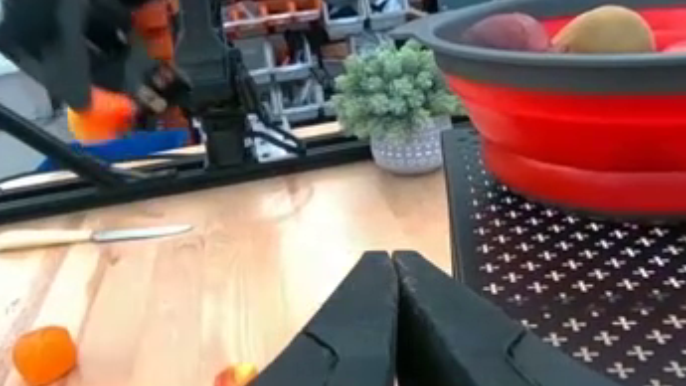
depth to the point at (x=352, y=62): 705 mm
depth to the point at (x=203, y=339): 479 mm
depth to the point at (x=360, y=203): 675 mm
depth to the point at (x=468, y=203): 320 mm
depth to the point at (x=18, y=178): 847 mm
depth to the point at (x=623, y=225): 279 mm
